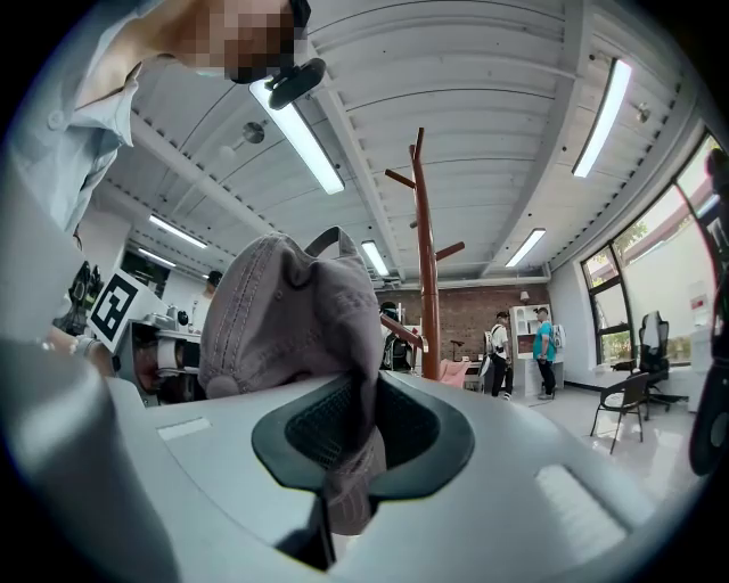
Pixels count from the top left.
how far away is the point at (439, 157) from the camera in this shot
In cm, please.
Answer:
145.8
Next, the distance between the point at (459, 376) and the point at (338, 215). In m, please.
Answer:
3.012
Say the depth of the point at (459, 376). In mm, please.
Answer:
2199
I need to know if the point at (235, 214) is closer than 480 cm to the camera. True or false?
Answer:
true
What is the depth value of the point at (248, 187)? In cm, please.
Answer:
188.8
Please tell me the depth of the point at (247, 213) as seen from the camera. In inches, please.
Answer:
90.9
